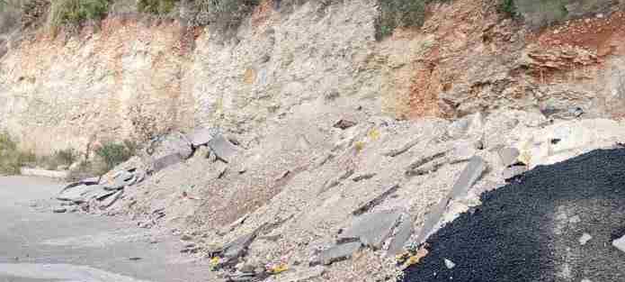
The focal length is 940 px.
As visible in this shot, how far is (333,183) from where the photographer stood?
12362 millimetres

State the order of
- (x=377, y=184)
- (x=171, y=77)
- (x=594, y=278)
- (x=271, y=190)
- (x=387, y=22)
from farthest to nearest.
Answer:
1. (x=171, y=77)
2. (x=387, y=22)
3. (x=271, y=190)
4. (x=377, y=184)
5. (x=594, y=278)

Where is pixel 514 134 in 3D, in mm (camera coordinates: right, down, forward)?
(2257, -70, 10361)

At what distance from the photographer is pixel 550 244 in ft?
26.1

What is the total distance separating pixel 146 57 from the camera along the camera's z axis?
25417mm

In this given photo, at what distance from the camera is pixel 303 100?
1892cm

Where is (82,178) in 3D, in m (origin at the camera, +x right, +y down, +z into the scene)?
(-5.47, 0.91, 22.58)

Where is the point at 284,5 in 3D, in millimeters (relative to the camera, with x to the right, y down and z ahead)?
(-598, -2956, 20772)

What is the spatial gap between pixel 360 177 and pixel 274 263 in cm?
176

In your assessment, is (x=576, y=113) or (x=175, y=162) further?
(x=175, y=162)

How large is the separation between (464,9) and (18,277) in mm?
8457

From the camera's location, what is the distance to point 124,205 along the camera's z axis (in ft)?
56.6

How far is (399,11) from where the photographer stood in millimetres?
16849

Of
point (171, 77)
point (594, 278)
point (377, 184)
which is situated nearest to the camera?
point (594, 278)

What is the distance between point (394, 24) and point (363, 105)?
5.13 feet

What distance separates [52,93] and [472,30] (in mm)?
16767

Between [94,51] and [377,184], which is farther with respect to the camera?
[94,51]

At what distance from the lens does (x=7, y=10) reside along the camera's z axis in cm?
3297

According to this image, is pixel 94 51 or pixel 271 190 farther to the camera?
pixel 94 51

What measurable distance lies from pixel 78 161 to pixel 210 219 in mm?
13241

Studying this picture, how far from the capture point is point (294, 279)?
974 centimetres

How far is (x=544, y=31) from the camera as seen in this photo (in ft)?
45.4

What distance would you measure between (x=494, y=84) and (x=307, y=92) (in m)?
5.39
